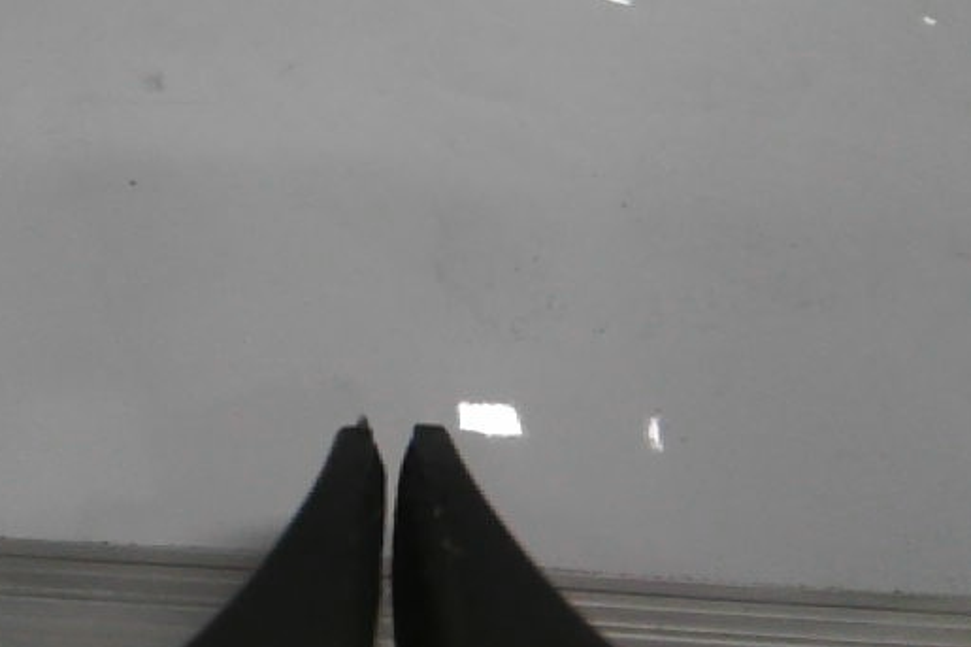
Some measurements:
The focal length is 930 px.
Measured from the camera, the whiteboard at x=357, y=153 is 166mm away.
The sideways correction needed to align the end effector with the whiteboard at x=357, y=153 is 5mm left.
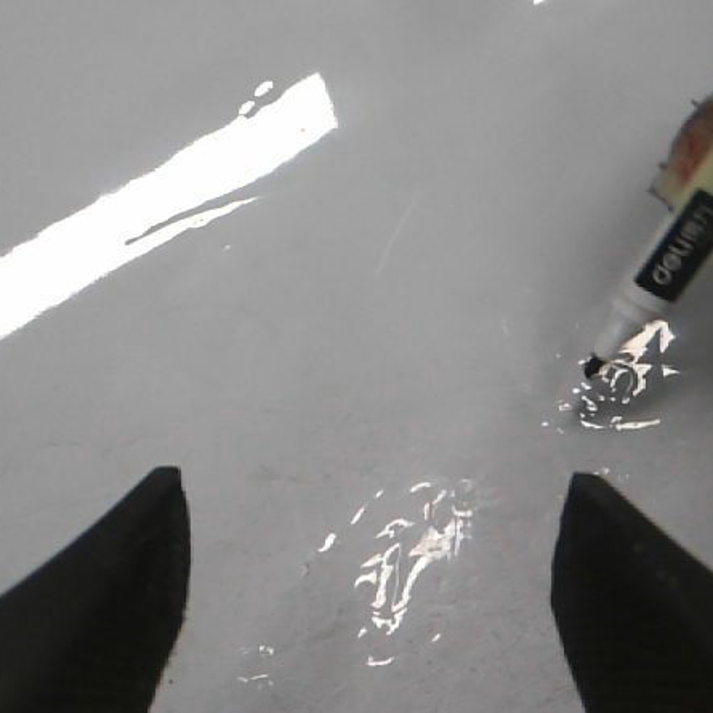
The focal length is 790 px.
Measured from the camera, the pen at x=686, y=244 is 196mm away.
The sideways correction needed to align the end effector with the pen at x=686, y=244 is 79mm right.
